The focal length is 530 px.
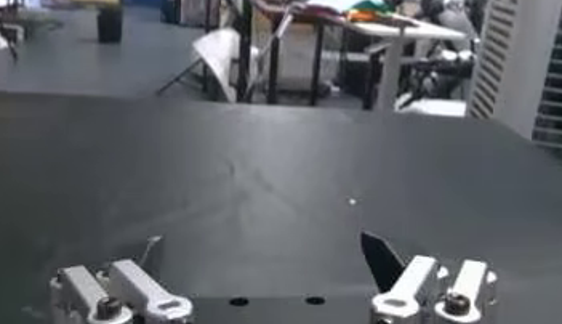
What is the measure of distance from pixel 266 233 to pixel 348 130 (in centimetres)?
30.8

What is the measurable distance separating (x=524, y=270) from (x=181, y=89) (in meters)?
3.53

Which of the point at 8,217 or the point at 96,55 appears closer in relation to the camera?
the point at 8,217

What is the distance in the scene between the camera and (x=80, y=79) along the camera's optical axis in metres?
3.86

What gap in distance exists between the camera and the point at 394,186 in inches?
22.84

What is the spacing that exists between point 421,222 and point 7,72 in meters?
4.04

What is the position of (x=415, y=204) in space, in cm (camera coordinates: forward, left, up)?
(54.8, -13.4, -4.2)

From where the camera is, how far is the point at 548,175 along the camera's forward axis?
0.65 m

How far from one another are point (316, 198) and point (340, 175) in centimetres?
6.7

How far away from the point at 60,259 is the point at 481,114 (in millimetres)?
1339

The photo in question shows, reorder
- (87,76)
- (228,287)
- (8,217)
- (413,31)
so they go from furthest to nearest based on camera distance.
(87,76)
(413,31)
(8,217)
(228,287)

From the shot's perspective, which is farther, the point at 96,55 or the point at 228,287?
the point at 96,55

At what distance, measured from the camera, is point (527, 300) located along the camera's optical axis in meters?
0.41

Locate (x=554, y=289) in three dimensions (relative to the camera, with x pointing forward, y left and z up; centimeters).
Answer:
(43.2, -21.1, -9.8)

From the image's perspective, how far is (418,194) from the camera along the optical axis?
569 millimetres

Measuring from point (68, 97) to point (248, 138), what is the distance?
0.948 ft

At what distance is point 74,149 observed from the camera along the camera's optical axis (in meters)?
0.58

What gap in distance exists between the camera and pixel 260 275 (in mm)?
408

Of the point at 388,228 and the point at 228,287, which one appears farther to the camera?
the point at 388,228

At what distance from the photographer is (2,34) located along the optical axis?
4.57m

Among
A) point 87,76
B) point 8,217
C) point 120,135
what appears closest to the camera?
point 8,217

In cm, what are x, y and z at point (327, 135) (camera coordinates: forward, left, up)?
(71.3, -6.1, 3.6)

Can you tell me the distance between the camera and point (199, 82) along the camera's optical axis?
13.028 ft
